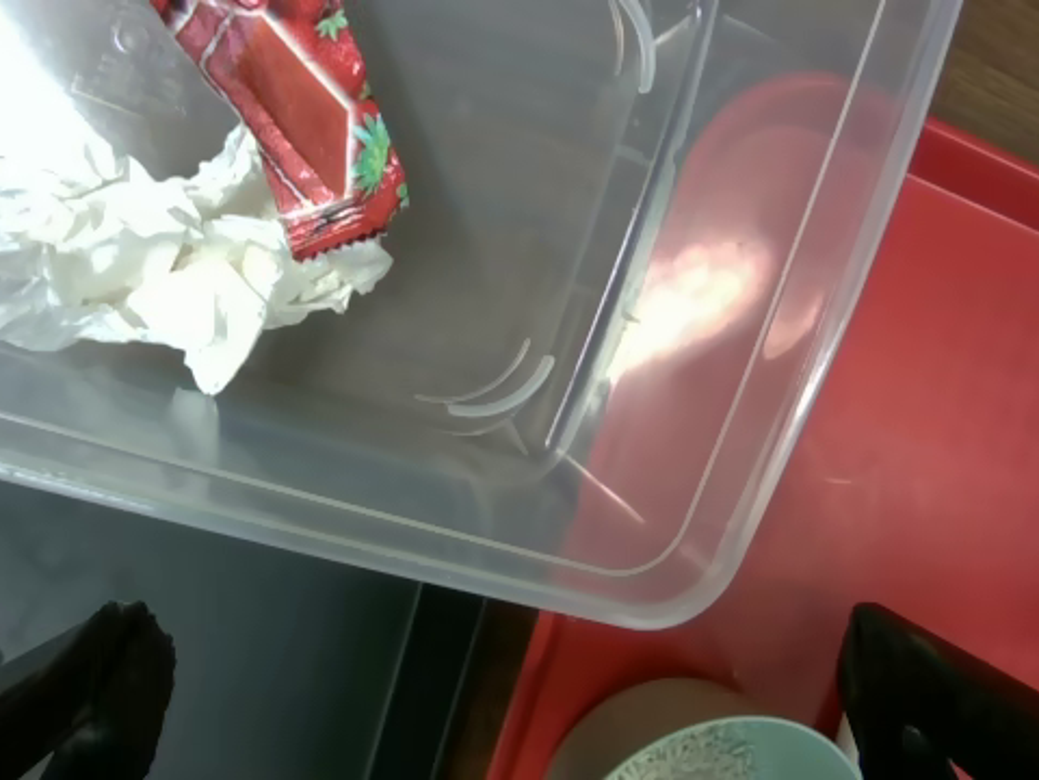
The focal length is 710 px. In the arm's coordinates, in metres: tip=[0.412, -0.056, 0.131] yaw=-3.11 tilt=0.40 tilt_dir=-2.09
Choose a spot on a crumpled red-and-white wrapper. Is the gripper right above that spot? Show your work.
Crumpled red-and-white wrapper: at (299, 109)
Going straight down, the gripper lands at: (455, 546)
Gap right in the image: about -0.029 m
Gap up in the image: about 0.093 m
Image right, in the arm's axes = (cos(yaw), sin(yaw)) = (cos(-3.11), sin(-3.11)) = (-1.000, -0.032)
Image up, in the arm's axes = (-sin(yaw), cos(yaw)) = (0.032, -1.000)
Move = gap right * image right + gap up * image up = -0.029 * (-1.000, -0.032) + 0.093 * (0.032, -1.000) = (0.032, -0.092) m
Goal = tip + move = (0.412, -0.056) + (0.032, -0.092) = (0.444, -0.148) m
Length of the move = sqrt(0.032^2 + (-0.092)^2) = 0.097 m
Lined up (within 0.02 m)? 0.097 >= 0.02, so no
